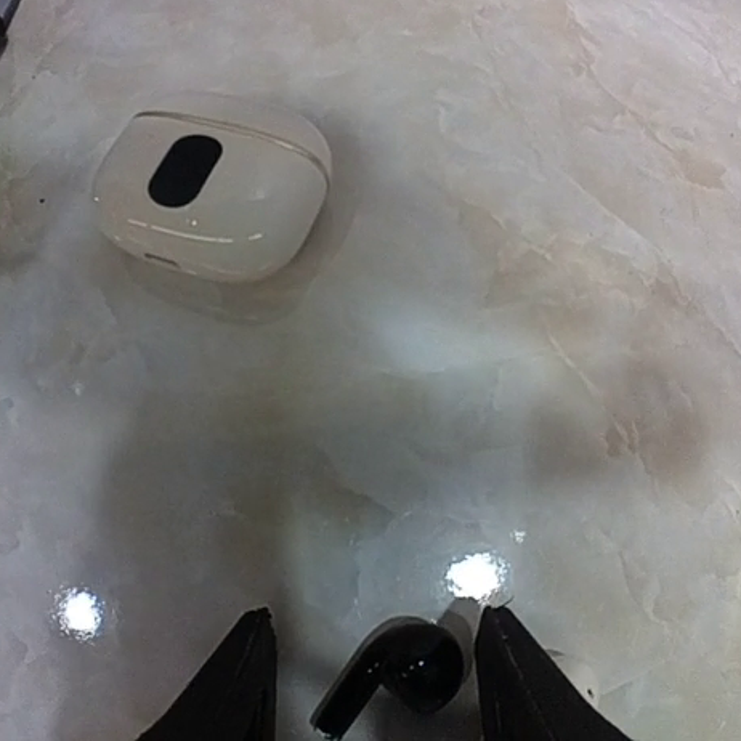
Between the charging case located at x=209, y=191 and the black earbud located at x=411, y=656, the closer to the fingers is the black earbud.
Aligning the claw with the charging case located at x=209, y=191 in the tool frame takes 3.3 cm to the left and 7.3 cm up.
